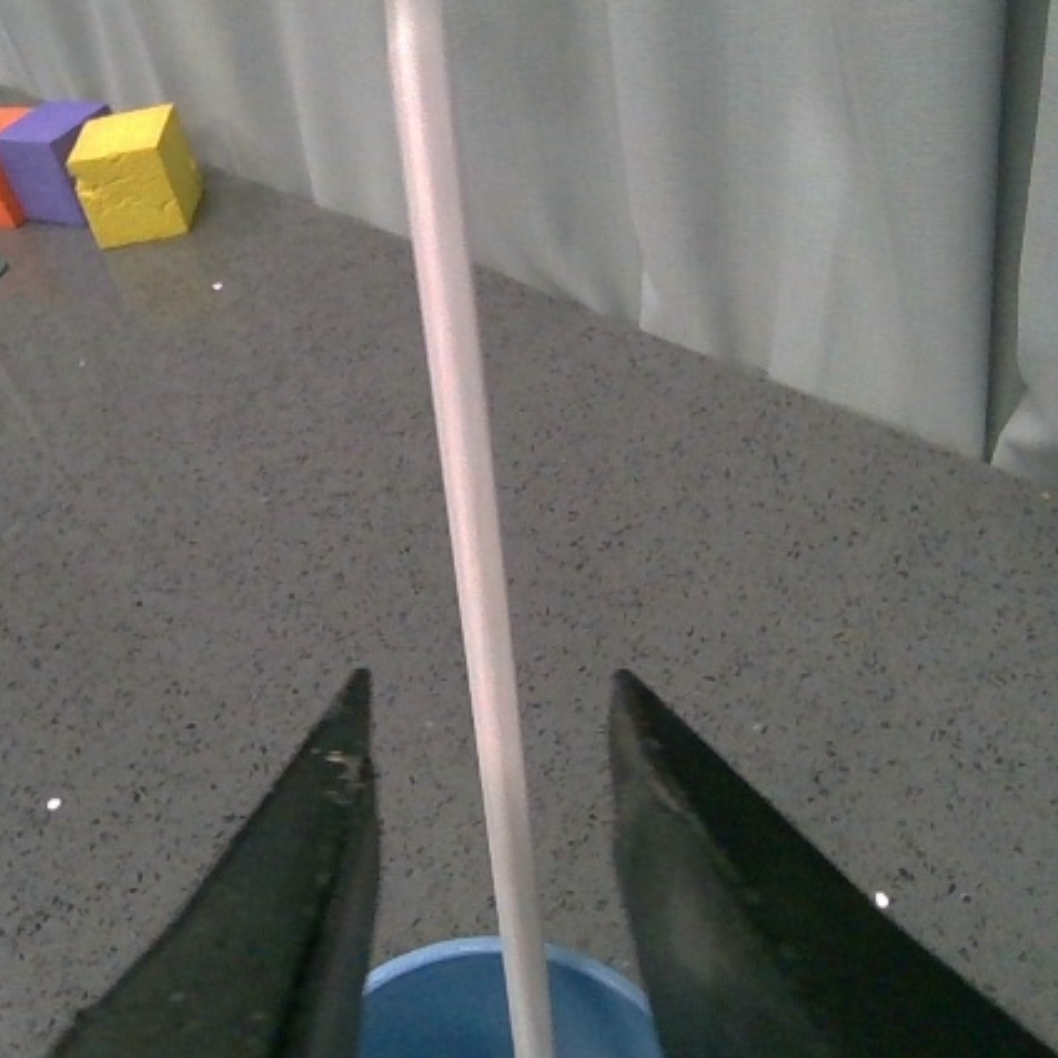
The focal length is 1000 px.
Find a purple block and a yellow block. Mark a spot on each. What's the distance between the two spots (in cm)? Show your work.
Purple block: pixel (31, 148), depth ≈ 62.3 cm
Yellow block: pixel (131, 163), depth ≈ 59.3 cm
Offset across the image ≈ 7.4 cm
Depth offset = 62.3 − 59.3 = 3.0 cm
Distance = √(offset across the image² + depth offset²) = √(7.4² + 3.0²) = 8.0 cm
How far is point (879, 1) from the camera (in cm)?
29.8
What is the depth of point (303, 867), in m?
0.07
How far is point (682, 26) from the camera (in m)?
0.36
